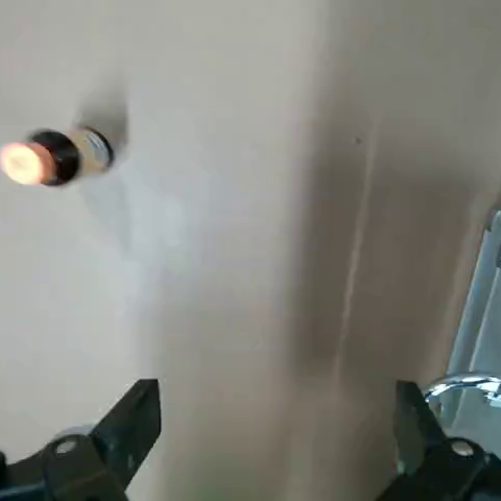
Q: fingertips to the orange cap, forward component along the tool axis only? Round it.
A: About 14 cm
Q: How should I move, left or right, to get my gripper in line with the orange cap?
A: Left
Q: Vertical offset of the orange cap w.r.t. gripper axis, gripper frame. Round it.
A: 10 cm up
